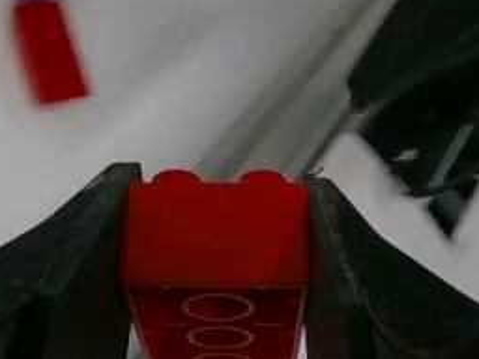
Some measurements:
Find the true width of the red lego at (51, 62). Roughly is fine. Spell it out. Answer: Thirty-one millimetres.
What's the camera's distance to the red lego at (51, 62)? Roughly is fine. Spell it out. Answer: Four hundred thirty-two millimetres.
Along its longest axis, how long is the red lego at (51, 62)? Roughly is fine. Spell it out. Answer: Sixty-five millimetres.
